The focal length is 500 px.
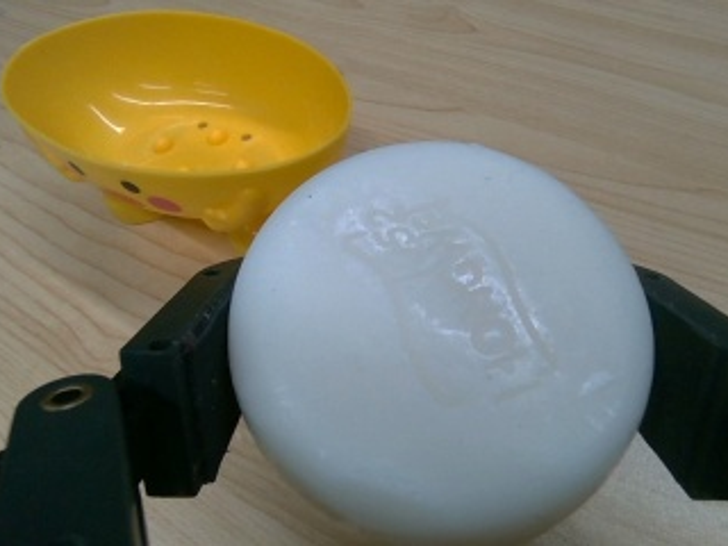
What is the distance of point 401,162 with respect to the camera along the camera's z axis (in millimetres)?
72

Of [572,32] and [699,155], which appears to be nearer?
[699,155]

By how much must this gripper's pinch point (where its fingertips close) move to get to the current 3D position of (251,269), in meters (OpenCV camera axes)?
(-0.030, -0.007, -0.040)

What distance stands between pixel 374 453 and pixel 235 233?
133mm

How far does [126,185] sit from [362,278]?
0.367 ft

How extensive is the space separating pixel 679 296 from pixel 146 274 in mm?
174

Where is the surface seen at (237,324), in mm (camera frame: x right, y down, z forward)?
(-18, 7, 70)

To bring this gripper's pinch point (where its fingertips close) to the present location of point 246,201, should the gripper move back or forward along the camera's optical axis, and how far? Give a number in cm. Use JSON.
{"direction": "forward", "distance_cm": 3.3}

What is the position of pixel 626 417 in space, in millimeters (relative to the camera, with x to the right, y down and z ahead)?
(32, 17, 58)

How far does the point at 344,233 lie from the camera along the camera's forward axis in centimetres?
6.8

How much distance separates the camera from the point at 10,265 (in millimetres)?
198

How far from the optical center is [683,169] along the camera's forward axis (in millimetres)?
196

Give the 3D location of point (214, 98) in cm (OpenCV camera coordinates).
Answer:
(-5.7, -6.7, 19.2)

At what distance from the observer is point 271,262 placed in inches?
2.74

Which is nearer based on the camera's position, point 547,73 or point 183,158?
point 183,158

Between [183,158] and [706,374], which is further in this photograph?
[183,158]

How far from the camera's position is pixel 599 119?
0.707 ft

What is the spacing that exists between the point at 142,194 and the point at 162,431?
0.101 metres

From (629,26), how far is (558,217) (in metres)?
0.248

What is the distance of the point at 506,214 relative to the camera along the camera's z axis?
6.6cm

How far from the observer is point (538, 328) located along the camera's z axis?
0.060 metres

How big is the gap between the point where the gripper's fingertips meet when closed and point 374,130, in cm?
13.1

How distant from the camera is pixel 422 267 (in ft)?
0.209

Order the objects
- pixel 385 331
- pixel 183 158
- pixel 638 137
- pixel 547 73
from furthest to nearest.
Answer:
pixel 547 73 → pixel 638 137 → pixel 183 158 → pixel 385 331

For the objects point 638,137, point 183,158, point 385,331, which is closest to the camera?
point 385,331

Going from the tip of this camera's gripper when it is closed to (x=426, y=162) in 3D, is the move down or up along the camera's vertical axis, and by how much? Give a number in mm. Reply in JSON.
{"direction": "up", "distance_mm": 22}

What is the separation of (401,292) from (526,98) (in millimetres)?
197
